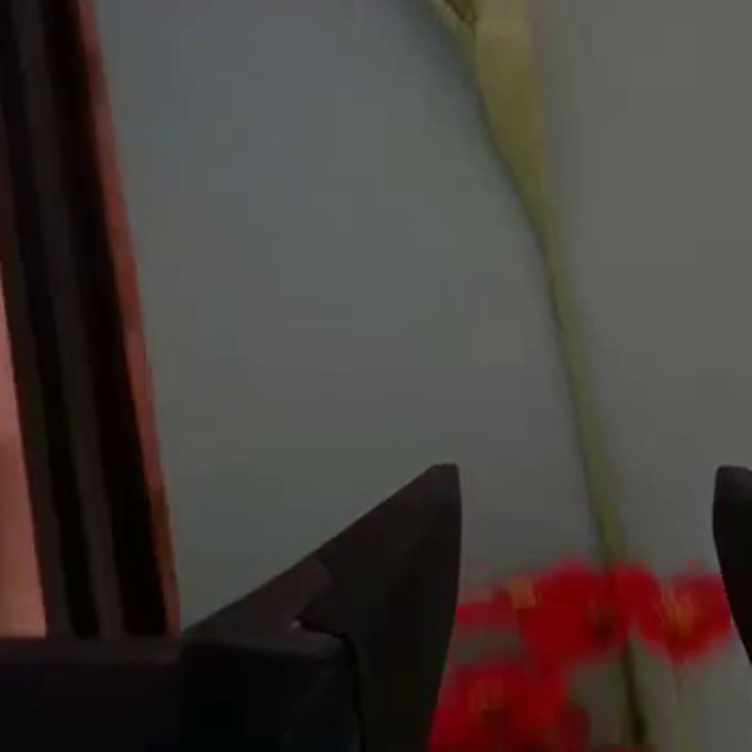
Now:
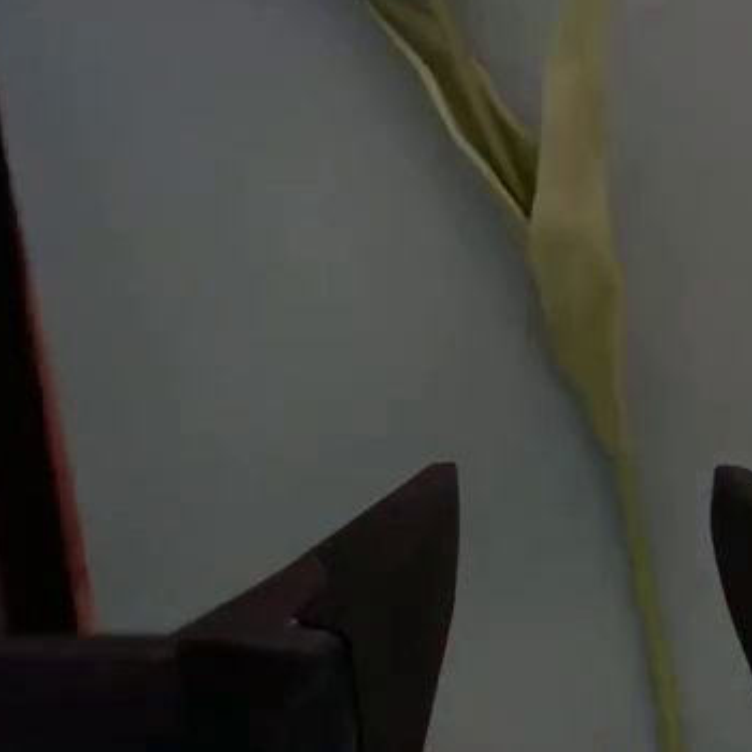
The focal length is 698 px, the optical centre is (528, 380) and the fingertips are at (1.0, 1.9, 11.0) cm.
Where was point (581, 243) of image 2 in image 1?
[508, 41]
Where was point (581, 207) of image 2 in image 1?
[507, 15]
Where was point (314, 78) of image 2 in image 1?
out of view
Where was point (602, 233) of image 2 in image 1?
[522, 34]
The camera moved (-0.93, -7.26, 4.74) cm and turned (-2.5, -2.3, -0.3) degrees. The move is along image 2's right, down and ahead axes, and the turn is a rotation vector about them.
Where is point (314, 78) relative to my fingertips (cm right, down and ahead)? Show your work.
Same point in image 1: out of view, so can't triangulate
Depth ≈ 16.7 cm
Right of the camera = (x - centre x) * depth / focal length = (314 - 528) * 16.7 / 698 = -5.1 cm
Down from the camera = (y - centre y) * depth / focal length = (78 - 380) * 16.7 / 698 = -7.2 cm
From the fingertips = (right, down, depth) - fingertips = (-5.1, -7.2, 16.7) - (1.0, 1.9, 11.0) = (-6.1, -9.1, 5.7) cm
If I closed now, would that point be between the fingertips? no
